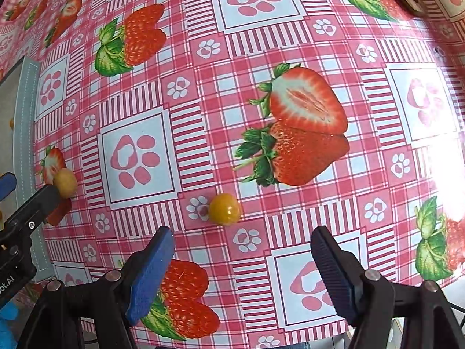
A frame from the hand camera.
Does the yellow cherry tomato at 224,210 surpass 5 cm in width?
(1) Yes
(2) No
2
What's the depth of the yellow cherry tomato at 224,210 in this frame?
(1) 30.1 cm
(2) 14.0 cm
2
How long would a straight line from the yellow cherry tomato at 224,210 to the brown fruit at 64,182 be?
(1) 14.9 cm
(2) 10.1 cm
1
